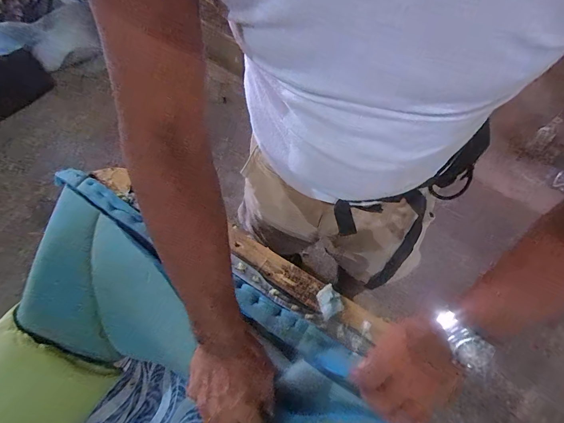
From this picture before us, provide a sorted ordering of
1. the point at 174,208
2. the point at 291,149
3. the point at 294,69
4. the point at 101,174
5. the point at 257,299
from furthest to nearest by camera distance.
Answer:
the point at 101,174, the point at 257,299, the point at 291,149, the point at 174,208, the point at 294,69

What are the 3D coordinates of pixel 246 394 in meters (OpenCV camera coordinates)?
(-0.037, 0.194, 0.329)

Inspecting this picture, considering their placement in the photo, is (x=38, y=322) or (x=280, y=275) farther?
(x=38, y=322)

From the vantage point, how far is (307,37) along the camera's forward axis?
0.220 meters

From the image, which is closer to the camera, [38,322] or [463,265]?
[38,322]

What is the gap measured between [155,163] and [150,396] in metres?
0.829

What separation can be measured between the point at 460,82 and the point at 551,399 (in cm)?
132.6

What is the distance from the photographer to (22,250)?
1593 millimetres

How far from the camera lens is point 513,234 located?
3.786ft

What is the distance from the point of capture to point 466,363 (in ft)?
1.080

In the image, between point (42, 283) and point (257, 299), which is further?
point (42, 283)

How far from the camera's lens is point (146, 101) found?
278 mm

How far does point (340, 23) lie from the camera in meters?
0.198

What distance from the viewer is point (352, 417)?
0.380 metres

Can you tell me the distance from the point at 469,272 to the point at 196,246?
1.201 m

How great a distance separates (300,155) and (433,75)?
0.177 metres

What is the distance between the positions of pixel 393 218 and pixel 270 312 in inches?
9.86

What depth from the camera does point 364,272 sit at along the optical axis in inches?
28.29

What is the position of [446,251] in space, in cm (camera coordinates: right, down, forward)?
(66.3, 16.0, 125.5)

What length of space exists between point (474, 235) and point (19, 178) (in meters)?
2.369

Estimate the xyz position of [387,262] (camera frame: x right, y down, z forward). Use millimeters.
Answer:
(215, 104, 632)

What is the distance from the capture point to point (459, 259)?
122.8cm

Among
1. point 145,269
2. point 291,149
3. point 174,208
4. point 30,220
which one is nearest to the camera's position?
point 174,208
